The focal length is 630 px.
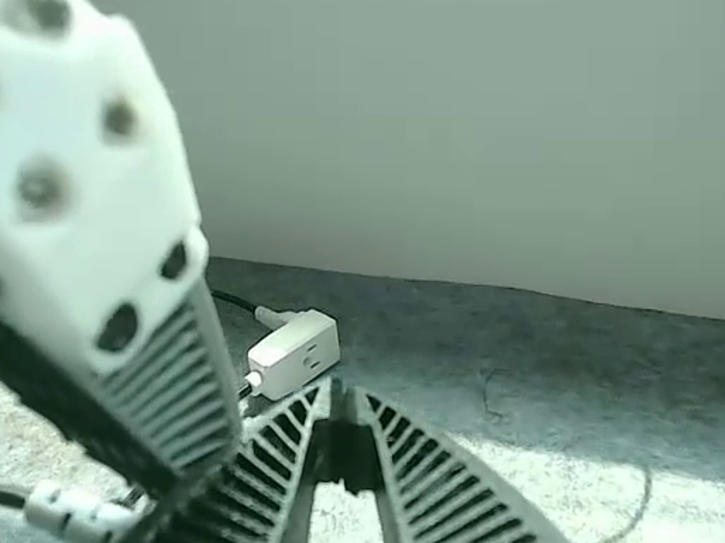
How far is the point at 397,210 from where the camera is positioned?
12.34 inches

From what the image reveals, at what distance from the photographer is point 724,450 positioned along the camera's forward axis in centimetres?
20.7

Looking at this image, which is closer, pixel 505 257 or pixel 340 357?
pixel 340 357

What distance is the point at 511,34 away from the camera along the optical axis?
0.262 m

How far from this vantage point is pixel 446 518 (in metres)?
0.089

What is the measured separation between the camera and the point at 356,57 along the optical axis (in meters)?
0.285

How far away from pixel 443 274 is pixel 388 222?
0.125 feet

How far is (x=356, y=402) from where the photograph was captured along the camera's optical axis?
0.379 feet

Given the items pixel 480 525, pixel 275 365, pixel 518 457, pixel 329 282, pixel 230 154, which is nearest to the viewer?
pixel 480 525

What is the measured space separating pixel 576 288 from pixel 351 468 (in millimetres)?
207

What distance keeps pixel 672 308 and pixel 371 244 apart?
0.142 meters

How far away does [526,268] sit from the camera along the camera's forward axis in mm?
299

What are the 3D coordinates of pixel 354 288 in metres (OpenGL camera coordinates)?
(-0.003, -0.007, -0.275)

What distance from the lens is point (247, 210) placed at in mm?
329

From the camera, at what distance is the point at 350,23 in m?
0.278

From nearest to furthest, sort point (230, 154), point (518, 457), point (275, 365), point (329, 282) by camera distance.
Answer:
point (518, 457)
point (275, 365)
point (329, 282)
point (230, 154)

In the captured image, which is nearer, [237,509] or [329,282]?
[237,509]

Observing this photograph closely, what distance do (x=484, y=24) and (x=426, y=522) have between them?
225mm

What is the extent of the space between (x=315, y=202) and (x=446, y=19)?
107mm

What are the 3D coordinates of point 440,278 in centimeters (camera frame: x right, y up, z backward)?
(3.8, -0.3, -30.6)

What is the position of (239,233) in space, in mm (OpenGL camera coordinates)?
(-63, 20, -332)

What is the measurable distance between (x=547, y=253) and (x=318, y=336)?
0.399 feet

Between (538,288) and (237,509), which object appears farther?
(538,288)
